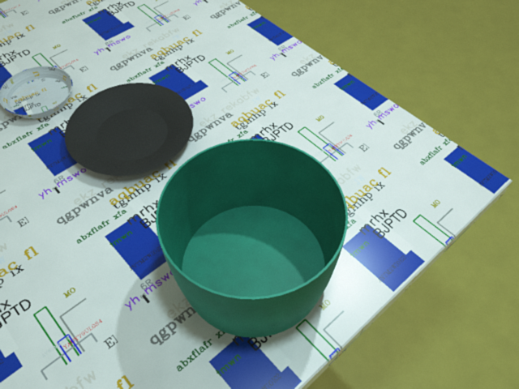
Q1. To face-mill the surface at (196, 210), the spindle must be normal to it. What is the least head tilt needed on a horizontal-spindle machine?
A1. 6°

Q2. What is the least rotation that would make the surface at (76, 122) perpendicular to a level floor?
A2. 67°

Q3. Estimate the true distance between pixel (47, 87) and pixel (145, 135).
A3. 186 millimeters

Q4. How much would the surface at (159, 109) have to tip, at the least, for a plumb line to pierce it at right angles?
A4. 24°

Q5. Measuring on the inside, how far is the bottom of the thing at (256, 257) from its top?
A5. 109 millimeters

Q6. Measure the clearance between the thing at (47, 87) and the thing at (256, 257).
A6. 280 millimeters

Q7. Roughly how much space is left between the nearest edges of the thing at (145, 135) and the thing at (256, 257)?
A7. 93 millimeters

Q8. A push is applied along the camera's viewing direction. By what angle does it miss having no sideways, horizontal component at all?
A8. 36°

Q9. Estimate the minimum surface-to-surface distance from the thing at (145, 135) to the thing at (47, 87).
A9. 27 millimeters

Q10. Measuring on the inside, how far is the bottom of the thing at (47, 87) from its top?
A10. 14 millimeters

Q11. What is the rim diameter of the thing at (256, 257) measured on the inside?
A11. 175 millimeters

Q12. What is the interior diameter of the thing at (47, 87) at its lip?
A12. 99 millimeters

